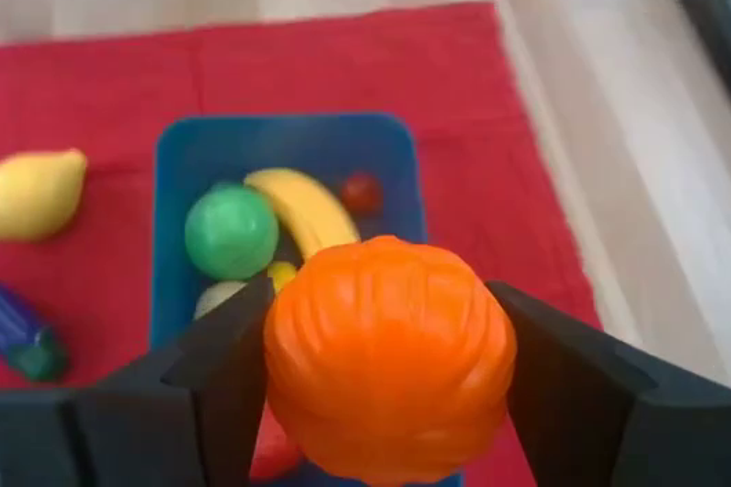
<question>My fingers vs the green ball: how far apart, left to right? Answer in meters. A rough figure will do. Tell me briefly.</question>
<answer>Probably 0.06 m left.</answer>
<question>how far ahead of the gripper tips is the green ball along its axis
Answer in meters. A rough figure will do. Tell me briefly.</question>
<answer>Roughly 0.11 m ahead of the tips.</answer>
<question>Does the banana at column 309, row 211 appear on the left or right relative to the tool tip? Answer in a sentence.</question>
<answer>Pretty sure it's left.</answer>
